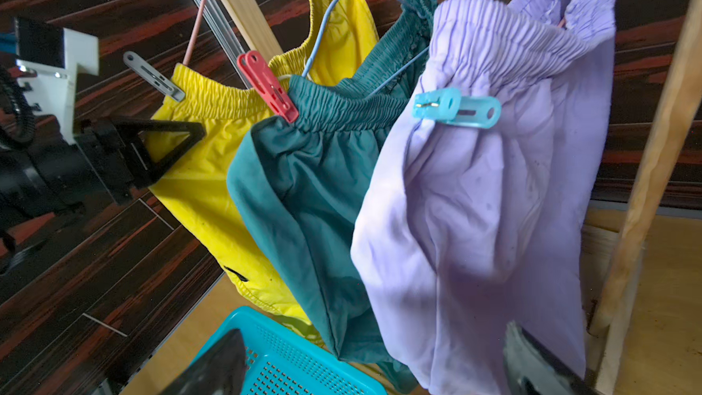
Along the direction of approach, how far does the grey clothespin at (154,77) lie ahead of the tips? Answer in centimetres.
22.2 cm
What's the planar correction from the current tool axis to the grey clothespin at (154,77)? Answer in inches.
left: 8.6 in, then up: 2.5 in
